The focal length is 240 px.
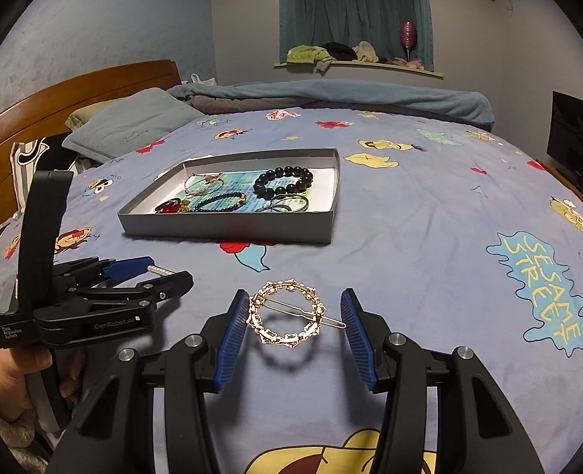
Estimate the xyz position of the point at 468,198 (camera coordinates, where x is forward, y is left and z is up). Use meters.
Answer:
(0.259, -0.250, 0.054)

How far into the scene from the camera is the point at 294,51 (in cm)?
173.6

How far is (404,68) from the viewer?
1584 millimetres

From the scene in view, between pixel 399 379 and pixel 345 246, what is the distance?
0.533 feet

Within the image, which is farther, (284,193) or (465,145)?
(465,145)

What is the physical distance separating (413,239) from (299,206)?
13.8cm

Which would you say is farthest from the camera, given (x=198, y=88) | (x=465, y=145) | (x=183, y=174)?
(x=198, y=88)

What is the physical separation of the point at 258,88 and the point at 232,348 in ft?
4.295

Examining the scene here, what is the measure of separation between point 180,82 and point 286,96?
3.681 ft

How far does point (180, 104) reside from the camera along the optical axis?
1069mm

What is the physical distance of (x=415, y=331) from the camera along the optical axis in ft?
0.427

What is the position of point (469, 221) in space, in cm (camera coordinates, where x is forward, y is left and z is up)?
(21.9, -21.0, 1.9)

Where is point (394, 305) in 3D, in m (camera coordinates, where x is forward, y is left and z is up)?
(0.150, -0.073, -0.049)

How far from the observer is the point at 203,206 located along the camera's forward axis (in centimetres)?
31.6

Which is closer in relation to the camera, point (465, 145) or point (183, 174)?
point (183, 174)

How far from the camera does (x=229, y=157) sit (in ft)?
1.282

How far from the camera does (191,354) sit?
6.6 cm

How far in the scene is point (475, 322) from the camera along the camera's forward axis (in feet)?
0.406

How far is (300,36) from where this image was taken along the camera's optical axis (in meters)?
1.777

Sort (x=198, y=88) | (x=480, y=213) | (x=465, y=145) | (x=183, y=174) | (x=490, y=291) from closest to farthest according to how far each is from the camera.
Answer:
1. (x=490, y=291)
2. (x=480, y=213)
3. (x=183, y=174)
4. (x=465, y=145)
5. (x=198, y=88)

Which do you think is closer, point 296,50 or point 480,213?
point 480,213

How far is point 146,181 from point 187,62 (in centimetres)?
190.6

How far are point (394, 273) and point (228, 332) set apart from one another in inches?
5.67
